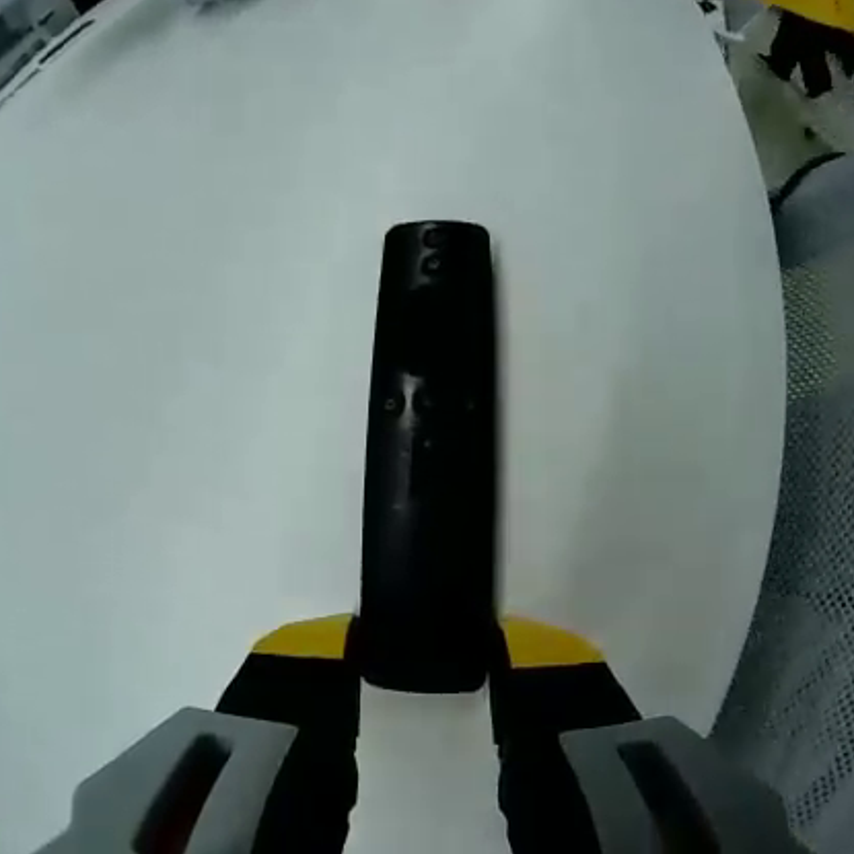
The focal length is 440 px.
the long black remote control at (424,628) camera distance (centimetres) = 10.4
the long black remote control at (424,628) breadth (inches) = 1.4
